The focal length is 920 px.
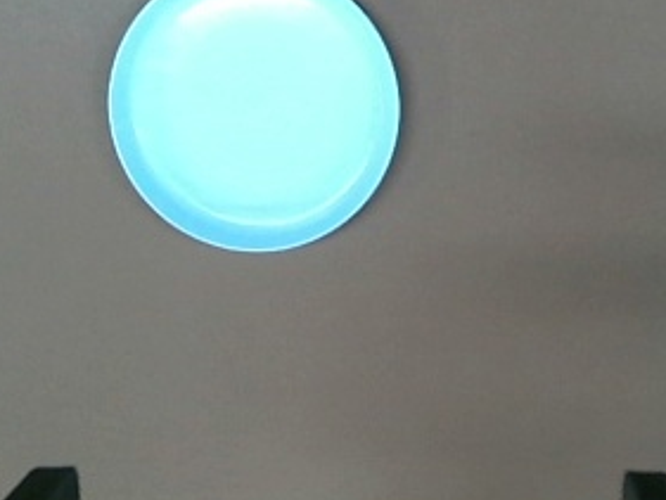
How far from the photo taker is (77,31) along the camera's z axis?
0.603 meters

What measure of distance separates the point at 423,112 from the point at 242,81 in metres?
0.119

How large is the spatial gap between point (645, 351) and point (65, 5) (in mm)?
450

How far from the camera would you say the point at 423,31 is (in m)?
0.582

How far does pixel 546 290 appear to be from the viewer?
615 mm

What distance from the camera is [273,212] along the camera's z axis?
615 mm

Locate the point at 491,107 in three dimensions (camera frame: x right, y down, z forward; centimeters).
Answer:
(10.4, -9.3, 59.0)

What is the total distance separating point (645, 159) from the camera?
1.929ft

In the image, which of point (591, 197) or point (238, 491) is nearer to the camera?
point (591, 197)

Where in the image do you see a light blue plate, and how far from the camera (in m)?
[257, 105], 0.598 m

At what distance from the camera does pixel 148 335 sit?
648mm

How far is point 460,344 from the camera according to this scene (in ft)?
2.067

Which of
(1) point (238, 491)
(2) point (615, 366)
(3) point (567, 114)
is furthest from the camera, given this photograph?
(1) point (238, 491)

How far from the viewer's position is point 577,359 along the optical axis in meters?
0.625

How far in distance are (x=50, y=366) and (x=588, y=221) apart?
38.2cm

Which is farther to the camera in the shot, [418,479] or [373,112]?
[418,479]

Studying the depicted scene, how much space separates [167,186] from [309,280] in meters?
0.113

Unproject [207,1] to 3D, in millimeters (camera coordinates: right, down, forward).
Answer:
(-79, -159, 583)
